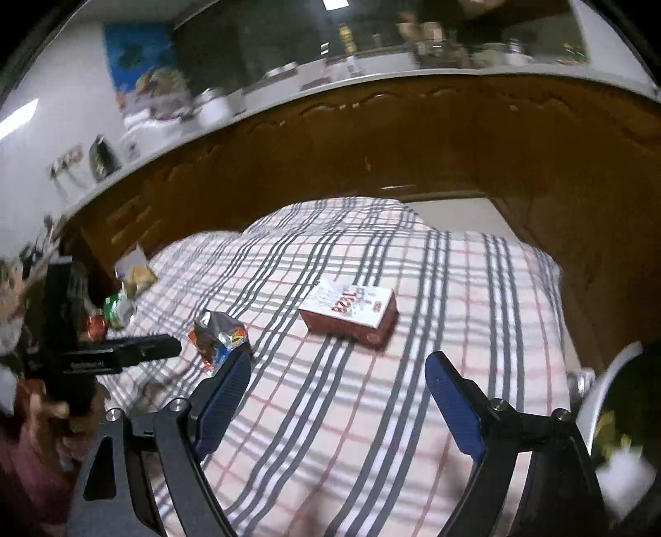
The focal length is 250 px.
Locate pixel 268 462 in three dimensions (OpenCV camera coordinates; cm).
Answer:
(-5.3, 14.1, 16.1)

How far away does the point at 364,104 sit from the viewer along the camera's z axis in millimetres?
1065

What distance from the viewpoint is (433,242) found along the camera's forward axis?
0.991 feet

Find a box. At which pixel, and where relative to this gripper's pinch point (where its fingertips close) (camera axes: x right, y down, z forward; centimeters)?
[349, 310], offset (1.1, -1.3, 9.8)

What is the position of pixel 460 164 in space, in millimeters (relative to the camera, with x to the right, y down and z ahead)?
(684, -663, 1175)

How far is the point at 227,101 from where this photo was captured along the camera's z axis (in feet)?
4.242

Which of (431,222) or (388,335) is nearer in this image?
(388,335)

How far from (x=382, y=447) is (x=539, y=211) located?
0.986 m

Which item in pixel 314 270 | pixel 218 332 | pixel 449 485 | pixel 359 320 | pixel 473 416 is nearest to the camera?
pixel 473 416

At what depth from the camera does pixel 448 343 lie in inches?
7.99

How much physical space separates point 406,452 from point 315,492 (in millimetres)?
71

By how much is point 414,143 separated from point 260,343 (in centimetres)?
130.8

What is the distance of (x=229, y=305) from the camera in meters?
0.327

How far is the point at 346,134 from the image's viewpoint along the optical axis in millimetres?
1195

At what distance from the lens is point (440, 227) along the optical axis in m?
1.177

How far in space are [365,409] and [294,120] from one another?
1.427 metres

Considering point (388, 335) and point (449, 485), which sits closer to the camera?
point (449, 485)

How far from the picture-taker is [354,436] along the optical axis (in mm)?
168
